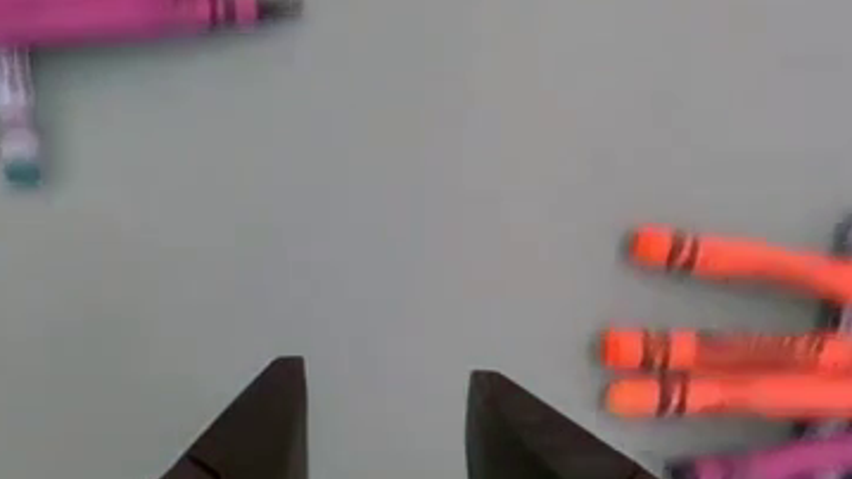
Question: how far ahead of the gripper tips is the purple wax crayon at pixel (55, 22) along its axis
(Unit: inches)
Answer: about 3.4in

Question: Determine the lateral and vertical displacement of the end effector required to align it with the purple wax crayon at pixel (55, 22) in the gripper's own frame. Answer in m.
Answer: 0.070m to the left / 0.049m up

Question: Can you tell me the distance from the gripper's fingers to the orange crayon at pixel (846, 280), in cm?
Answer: about 13.0cm

